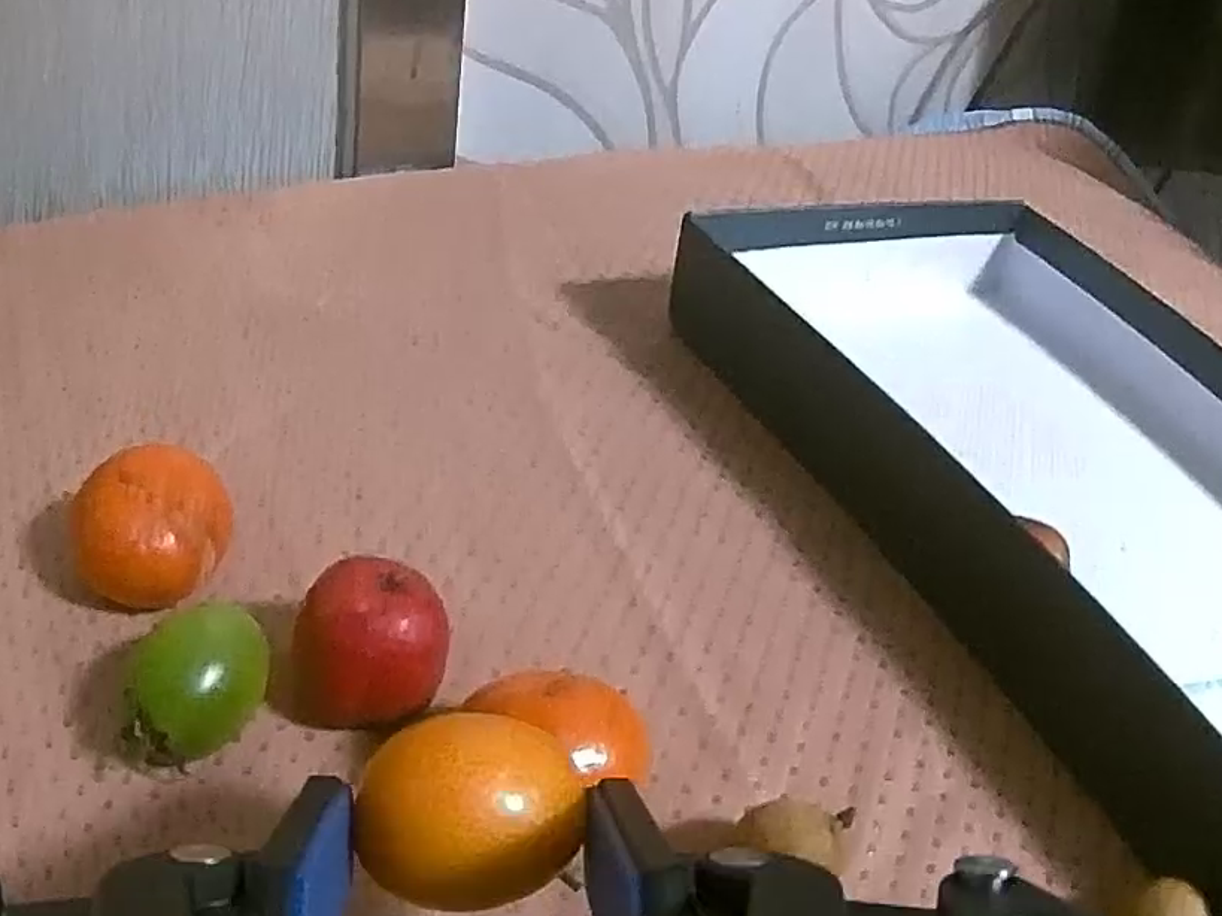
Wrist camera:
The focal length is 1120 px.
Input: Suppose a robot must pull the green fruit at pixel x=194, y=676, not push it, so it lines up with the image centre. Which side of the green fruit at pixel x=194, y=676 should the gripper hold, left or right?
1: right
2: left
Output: 1: right
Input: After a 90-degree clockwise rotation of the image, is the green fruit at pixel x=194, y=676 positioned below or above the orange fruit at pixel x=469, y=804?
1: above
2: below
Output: 1: above
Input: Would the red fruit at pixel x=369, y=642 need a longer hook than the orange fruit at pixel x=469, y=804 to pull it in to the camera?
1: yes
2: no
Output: 1: yes
